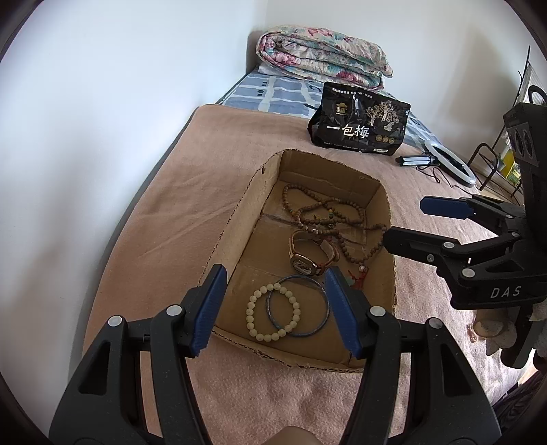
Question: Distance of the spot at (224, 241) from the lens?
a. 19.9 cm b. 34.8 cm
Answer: a.

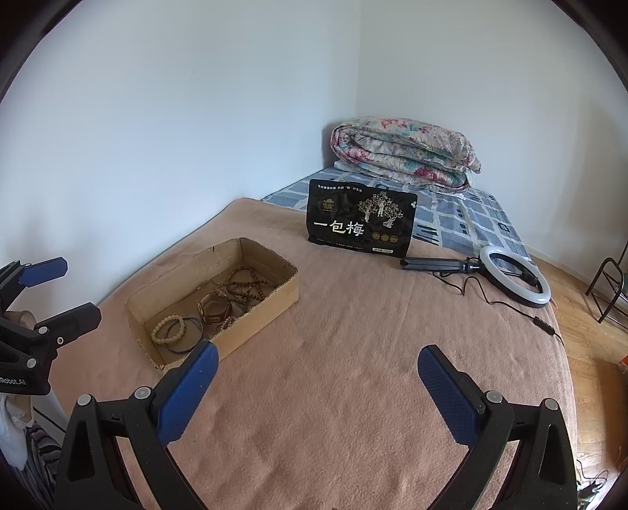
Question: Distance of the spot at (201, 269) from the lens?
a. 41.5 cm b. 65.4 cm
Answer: a.

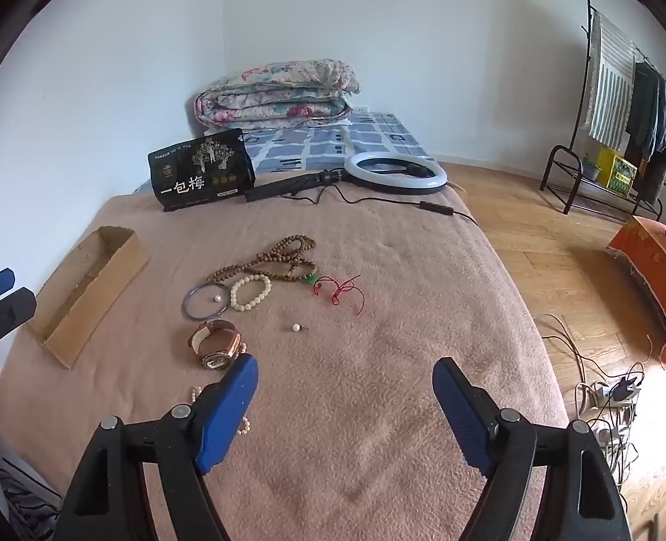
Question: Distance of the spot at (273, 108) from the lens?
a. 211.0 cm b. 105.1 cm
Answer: b.

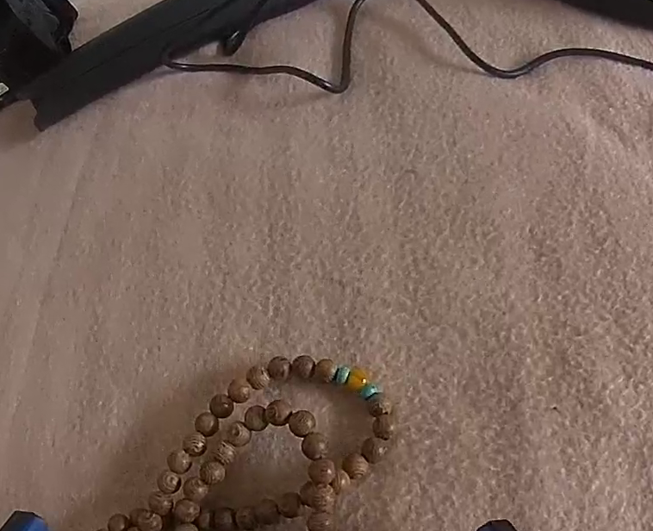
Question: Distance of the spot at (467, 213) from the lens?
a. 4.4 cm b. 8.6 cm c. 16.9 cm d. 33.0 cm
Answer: c.

